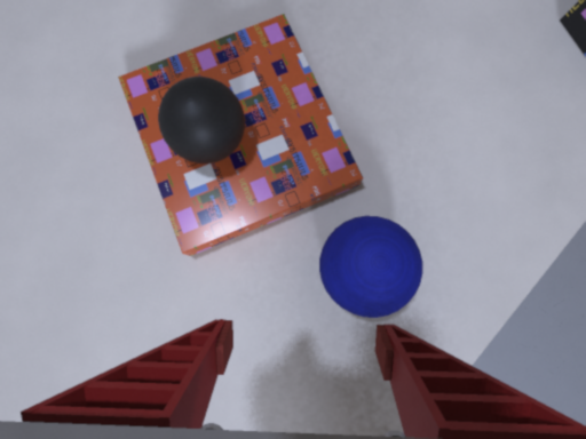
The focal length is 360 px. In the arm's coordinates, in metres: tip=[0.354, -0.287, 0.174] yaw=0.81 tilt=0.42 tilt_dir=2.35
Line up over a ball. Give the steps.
Ball: at (371, 266)
Where the gripper would land: (301, 310)
Error right in the image ≈ 0.040 m
Error up in the image ≈ 0.029 m
Image right, in the arm's axes = (cos(yaw), sin(yaw)) = (cos(0.81), sin(0.81)) = (0.689, 0.724)
Image up, in the arm's axes = (-sin(yaw), cos(yaw)) = (-0.724, 0.689)
Move = error right · image right + error up · image up = 0.040 · (0.689, 0.724) + 0.029 · (-0.724, 0.689) = (0.007, 0.049) m
Target = tip + move = (0.354, -0.287) + (0.007, 0.049) = (0.361, -0.238) m
Length of the move = √(0.007² + 0.049²) = 0.049 m
Lined up before moving (within 0.02 m)? 0.049 ≥ 0.02, so no
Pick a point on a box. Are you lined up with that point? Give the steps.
Box: at (272, 150)
Where the gripper would land: (301, 310)
Error right in the image ≈ -0.024 m
Error up in the image ≈ 0.117 m
Image right, in the arm's axes = (cos(yaw), sin(yaw)) = (cos(0.81), sin(0.81)) = (0.689, 0.724)
Image up, in the arm's axes = (-sin(yaw), cos(yaw)) = (-0.724, 0.689)
Move = error right · image right + error up · image up = -0.024 · (0.689, 0.724) + 0.117 · (-0.724, 0.689) = (-0.101, 0.063) m
Target = tip + move = (0.354, -0.287) + (-0.101, 0.063) = (0.253, -0.224) m
Length of the move = √((-0.101)² + 0.063²) = 0.119 m
Lined up (within 0.02 m)? 0.119 ≥ 0.02, so no
